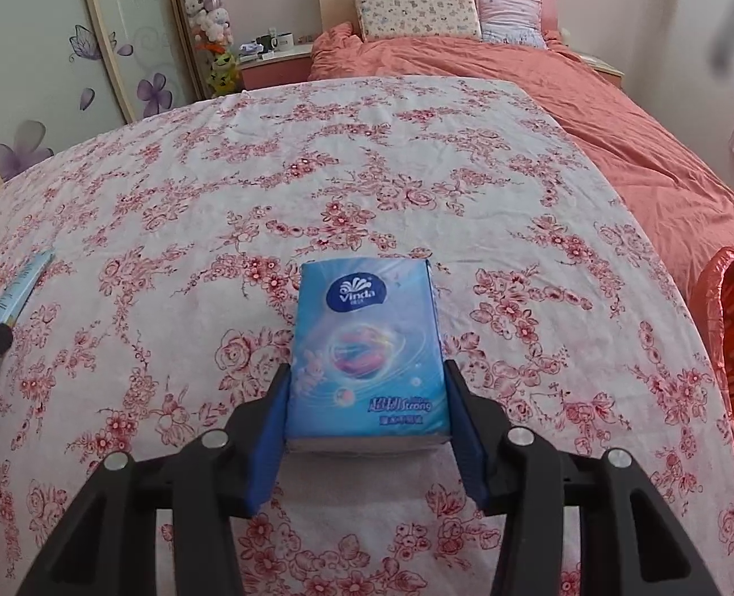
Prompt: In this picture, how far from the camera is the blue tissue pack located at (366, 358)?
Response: The camera is 10.5 centimeters from the blue tissue pack located at (366, 358).

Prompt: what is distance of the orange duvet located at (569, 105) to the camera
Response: Its depth is about 93.7 centimeters.

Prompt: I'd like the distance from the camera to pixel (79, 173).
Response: The depth is 28.7 centimeters.

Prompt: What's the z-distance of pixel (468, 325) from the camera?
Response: It's 14.2 centimeters away.

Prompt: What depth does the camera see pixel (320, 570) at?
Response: It's 8.8 centimeters away.

